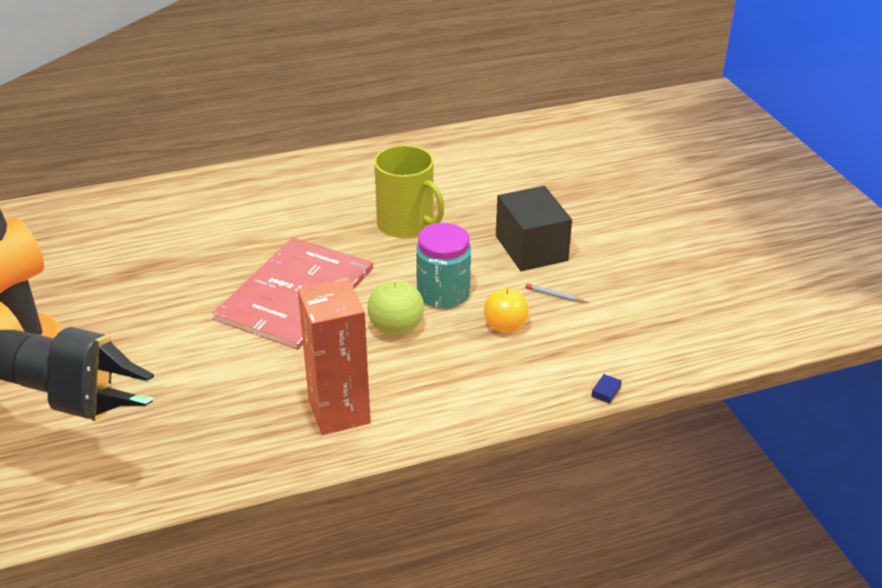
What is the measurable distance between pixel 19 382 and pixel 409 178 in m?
0.638

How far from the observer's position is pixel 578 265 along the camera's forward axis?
1.637 m

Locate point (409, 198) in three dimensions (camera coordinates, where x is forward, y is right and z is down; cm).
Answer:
(164.8, -4.8, -14.3)

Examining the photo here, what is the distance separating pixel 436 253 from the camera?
1.494 metres

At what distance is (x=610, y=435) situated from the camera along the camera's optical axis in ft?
7.553

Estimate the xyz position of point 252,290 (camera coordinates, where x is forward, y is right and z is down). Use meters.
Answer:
(1.567, -0.271, -0.005)

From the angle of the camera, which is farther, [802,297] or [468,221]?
[468,221]

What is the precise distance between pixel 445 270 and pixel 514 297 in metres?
0.104

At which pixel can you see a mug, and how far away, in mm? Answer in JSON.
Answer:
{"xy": [405, 194], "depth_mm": 1642}

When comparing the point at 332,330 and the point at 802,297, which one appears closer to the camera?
the point at 332,330

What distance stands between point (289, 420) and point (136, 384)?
0.218 metres

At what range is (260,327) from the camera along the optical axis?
59.18 inches

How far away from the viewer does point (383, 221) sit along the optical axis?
1.689 m

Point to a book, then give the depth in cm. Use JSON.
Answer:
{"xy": [278, 285], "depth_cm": 157.8}

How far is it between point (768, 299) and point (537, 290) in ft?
1.087

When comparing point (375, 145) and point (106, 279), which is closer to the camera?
point (106, 279)

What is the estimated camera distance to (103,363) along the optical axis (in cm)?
122.1

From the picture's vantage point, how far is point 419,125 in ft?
10.929

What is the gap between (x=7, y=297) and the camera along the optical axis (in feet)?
4.536
